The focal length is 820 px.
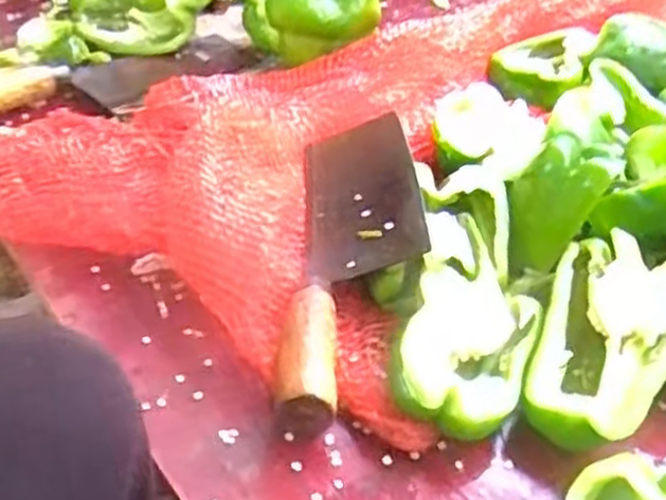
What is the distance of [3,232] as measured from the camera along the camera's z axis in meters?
0.502

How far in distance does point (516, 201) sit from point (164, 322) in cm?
23.1

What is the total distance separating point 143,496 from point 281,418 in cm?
9.4

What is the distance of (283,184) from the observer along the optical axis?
0.544 m

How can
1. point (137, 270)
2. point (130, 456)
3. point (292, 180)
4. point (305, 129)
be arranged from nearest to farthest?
1. point (130, 456)
2. point (137, 270)
3. point (292, 180)
4. point (305, 129)

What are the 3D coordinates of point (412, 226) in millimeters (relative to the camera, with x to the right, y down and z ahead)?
(48, -14, 496)

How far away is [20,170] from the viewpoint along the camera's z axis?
0.514m

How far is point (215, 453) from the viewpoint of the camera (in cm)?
41.5

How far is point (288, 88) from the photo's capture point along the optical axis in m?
0.675

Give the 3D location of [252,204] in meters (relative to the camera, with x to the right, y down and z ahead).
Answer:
(-0.048, -0.027, 0.493)

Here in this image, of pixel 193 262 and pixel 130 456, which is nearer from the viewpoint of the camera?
pixel 130 456

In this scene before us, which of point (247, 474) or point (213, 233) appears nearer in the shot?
point (247, 474)

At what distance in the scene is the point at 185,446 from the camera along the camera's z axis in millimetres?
419

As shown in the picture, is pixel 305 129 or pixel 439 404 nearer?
pixel 439 404

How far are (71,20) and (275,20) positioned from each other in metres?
0.168

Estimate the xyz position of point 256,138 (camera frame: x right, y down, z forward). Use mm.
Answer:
(-53, -78, 572)

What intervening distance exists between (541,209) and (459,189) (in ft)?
0.202

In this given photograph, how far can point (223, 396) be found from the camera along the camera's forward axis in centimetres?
44.1

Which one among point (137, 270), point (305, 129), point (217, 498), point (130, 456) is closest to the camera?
point (130, 456)

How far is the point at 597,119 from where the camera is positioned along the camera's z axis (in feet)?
1.896

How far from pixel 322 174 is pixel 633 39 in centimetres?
29.6

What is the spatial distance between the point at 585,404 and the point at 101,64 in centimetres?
47.8

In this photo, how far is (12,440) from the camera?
30.6 cm
